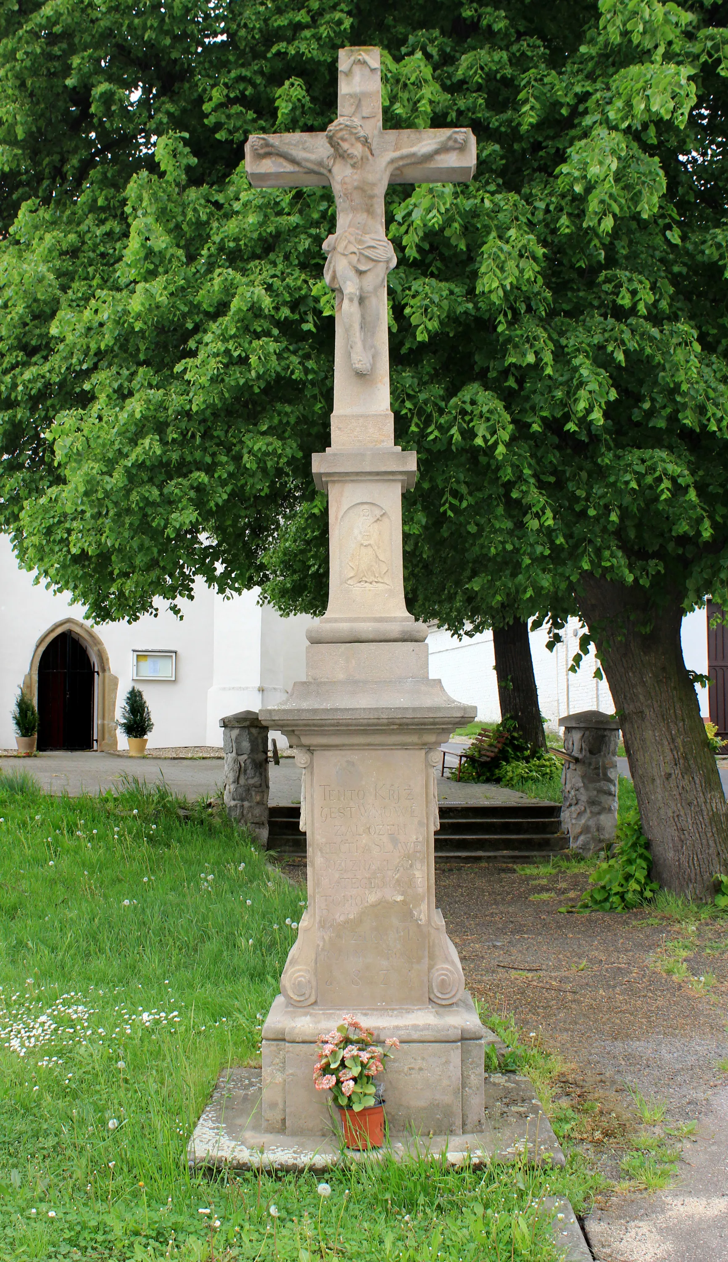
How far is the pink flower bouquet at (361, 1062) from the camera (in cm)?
329.7
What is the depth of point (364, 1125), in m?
3.301
